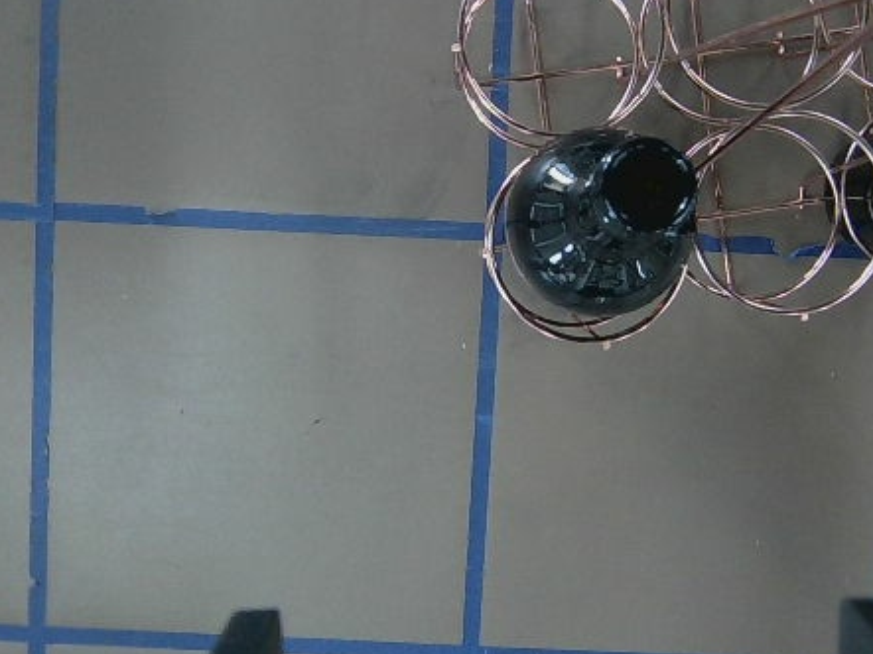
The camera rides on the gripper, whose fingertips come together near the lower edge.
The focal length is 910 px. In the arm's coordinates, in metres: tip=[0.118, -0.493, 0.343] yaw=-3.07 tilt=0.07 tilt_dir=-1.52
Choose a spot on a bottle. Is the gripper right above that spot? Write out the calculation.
Bottle: at (572, 188)
Going straight down, the gripper lands at: (511, 379)
Offset right in the image ≈ 0.017 m
Offset up in the image ≈ 0.088 m
Image right, in the arm's axes = (cos(yaw), sin(yaw)) = (cos(-3.07), sin(-3.07)) = (-0.997, -0.072)
Image up, in the arm's axes = (-sin(yaw), cos(yaw)) = (0.072, -0.997)
Move = offset right × image right + offset up × image up = 0.017 × (-0.997, -0.072) + 0.088 × (0.072, -0.997) = (-0.011, -0.089) m
New position = tip + move = (0.118, -0.493) + (-0.011, -0.089) = (0.107, -0.582) m
Length of the move = √((-0.011)² + (-0.089)²) = 0.090 m
Lined up (within 0.02 m)? 0.090 ≥ 0.02, so no
